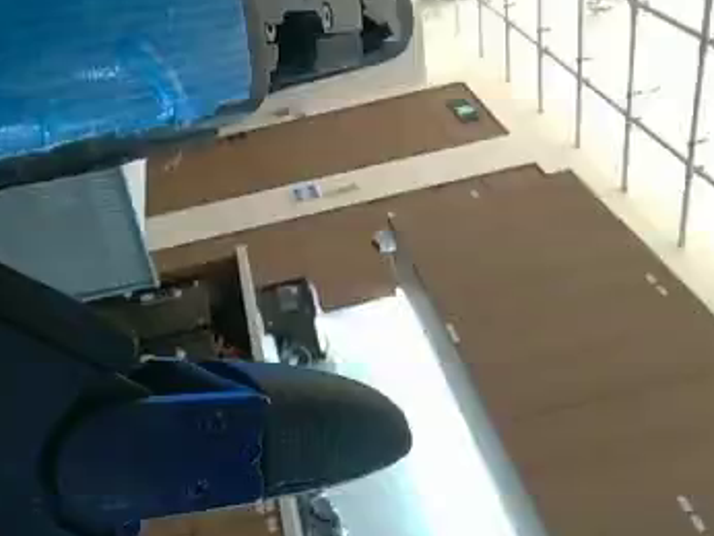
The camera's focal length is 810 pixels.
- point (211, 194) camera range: 4.30 m
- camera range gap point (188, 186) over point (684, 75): 0.73 m
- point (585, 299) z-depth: 3.16 m
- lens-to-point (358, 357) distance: 3.21 m
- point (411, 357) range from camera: 3.17 m
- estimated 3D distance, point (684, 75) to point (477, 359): 1.68 m
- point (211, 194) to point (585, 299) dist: 2.06 m
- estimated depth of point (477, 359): 2.97 m
